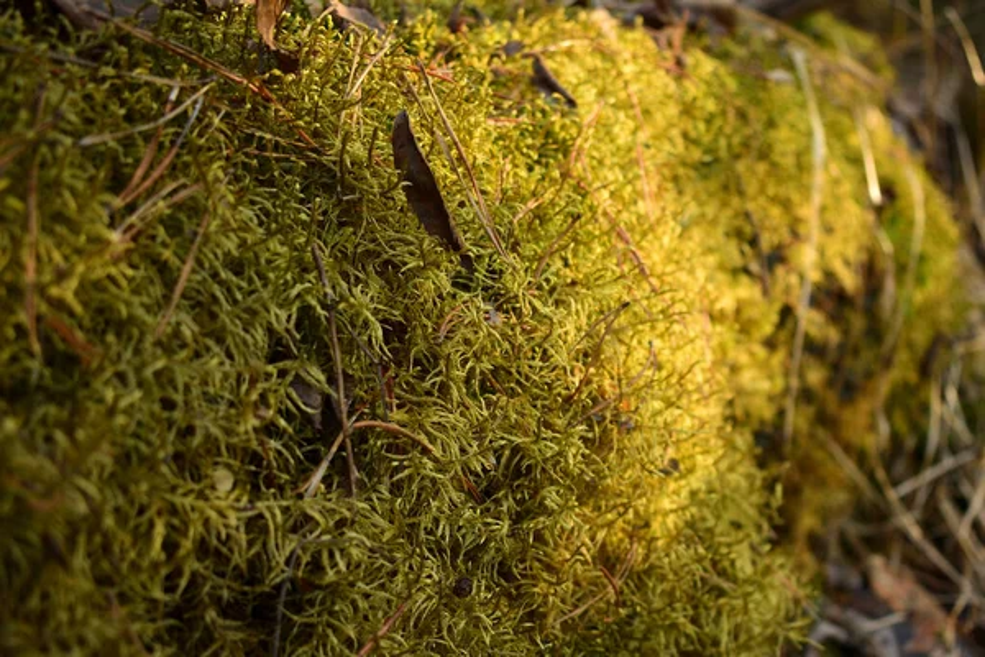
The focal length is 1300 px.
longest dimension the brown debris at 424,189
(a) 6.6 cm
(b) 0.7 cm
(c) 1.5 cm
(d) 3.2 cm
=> (d)
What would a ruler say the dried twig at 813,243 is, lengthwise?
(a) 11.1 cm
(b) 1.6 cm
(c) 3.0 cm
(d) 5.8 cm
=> (a)
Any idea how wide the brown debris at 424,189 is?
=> 0.6 cm.
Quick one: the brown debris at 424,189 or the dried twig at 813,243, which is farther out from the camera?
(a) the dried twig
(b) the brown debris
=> (a)
